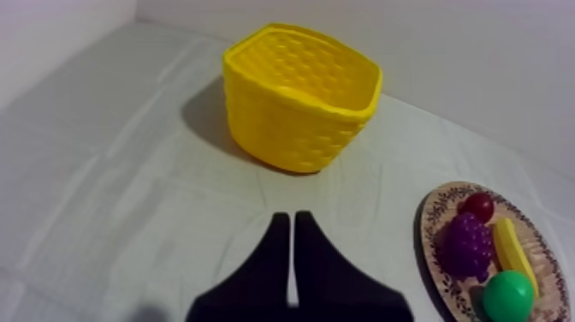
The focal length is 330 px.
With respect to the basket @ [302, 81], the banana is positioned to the right in the frame.
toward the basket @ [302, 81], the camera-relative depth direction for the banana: farther
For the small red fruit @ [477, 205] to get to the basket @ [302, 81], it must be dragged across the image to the left.
